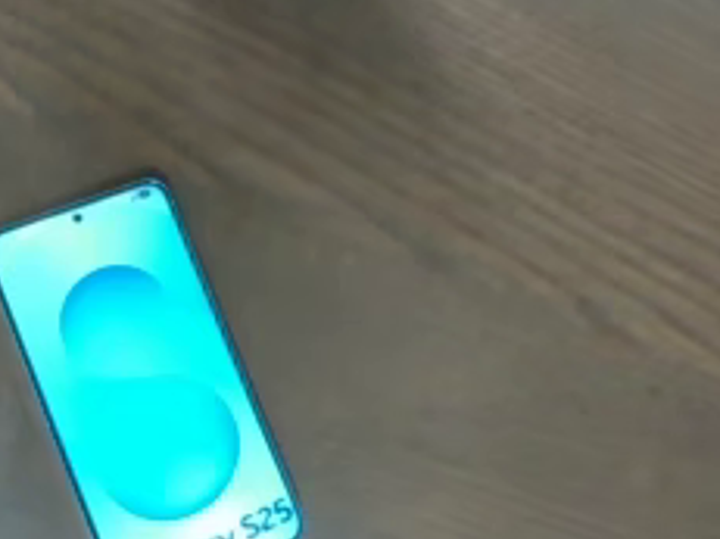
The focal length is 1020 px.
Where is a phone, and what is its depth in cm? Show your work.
Position in the image: (126, 347)
Opposite edges: (54, 431), (237, 361)
Size in the image = sqrt((237 - 54)**2 + (431 - 361)**2) = 196 px
Actual size ~ 6.8 cm
Distance from the camera = focal length * actual size / size in the image = 1020 * 6.8 / 196 = 35.4 cm
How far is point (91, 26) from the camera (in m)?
0.40
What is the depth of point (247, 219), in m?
0.41
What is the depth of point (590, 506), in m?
0.43
